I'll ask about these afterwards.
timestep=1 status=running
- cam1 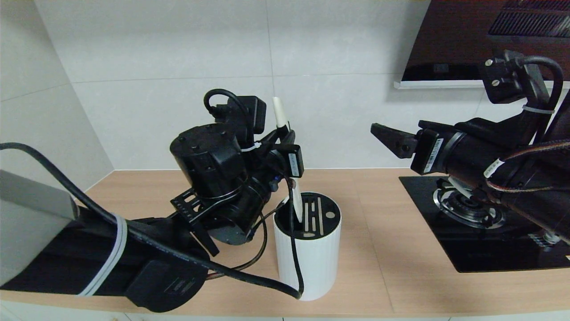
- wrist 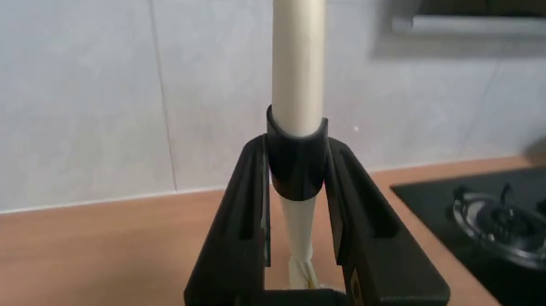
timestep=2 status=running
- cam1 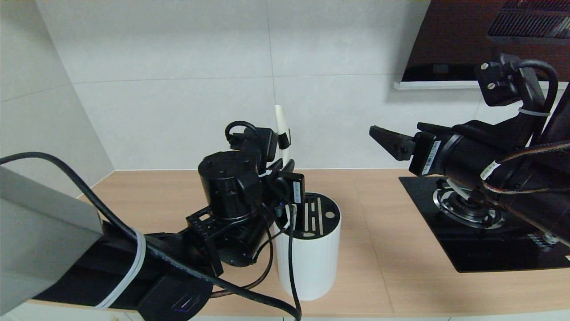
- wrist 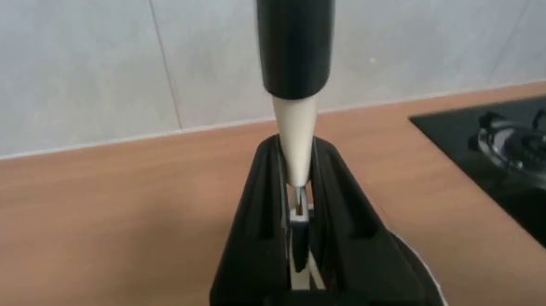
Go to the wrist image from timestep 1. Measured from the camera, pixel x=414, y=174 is 75.4 centimetres away.
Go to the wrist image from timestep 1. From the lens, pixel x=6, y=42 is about 46.4 centimetres away.
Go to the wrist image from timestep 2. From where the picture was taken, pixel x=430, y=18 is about 64.1 centimetres away.
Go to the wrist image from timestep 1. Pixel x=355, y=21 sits 59.6 centimetres from the camera.
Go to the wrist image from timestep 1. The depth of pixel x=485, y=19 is 56.5 centimetres.
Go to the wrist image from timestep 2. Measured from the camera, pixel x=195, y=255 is 41.5 centimetres away.
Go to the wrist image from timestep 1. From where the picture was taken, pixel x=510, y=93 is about 78.9 centimetres away.
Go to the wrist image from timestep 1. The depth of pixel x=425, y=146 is 83.5 centimetres.
